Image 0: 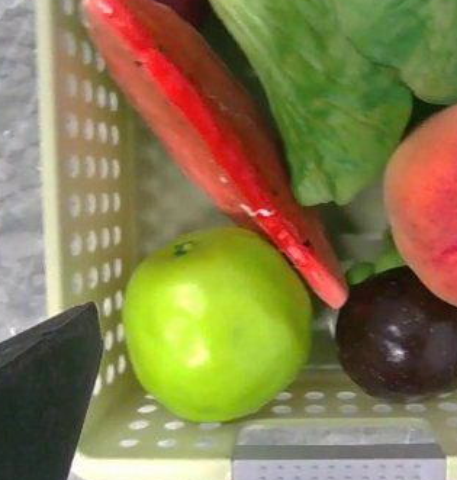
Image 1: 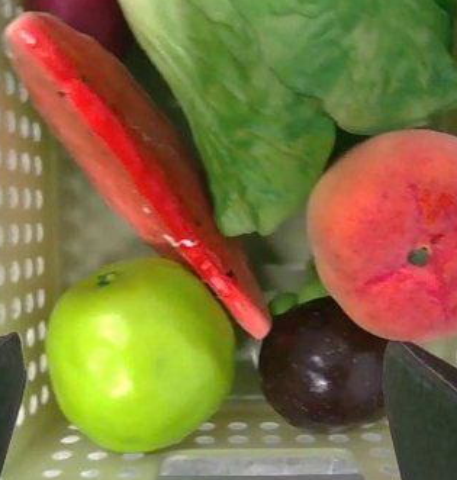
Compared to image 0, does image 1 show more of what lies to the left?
no
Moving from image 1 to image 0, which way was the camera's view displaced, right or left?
left
